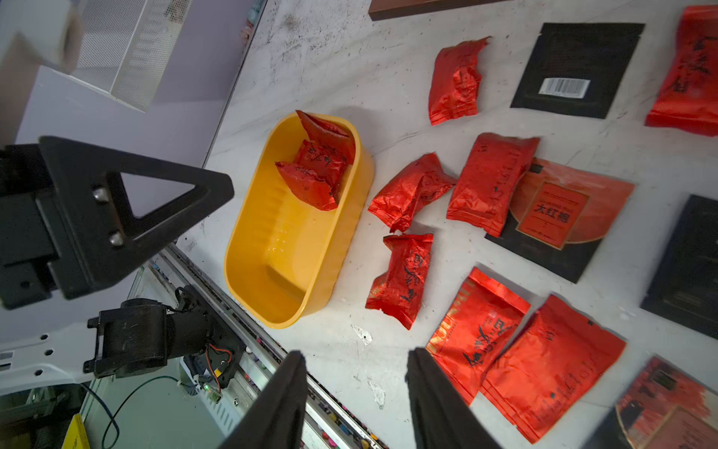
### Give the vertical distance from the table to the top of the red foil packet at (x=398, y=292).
4.4 cm

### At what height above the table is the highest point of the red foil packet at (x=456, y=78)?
3.7 cm

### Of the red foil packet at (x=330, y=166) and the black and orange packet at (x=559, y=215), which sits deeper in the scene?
the red foil packet

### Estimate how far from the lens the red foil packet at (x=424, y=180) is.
26.5 cm

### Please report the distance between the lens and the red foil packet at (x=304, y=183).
31.9 cm

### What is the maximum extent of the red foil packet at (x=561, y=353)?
10.4 cm

